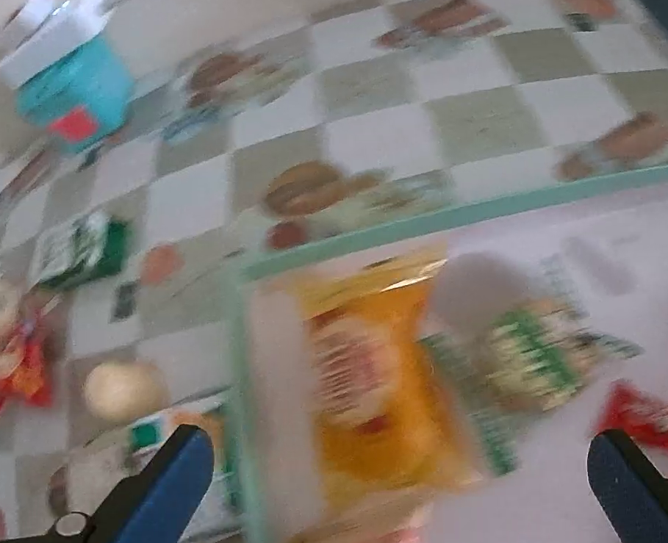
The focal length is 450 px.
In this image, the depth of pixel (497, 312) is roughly 202mm.
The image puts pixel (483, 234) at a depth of 216mm.
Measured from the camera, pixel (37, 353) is 251mm away.
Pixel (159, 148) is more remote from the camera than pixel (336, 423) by 169mm.
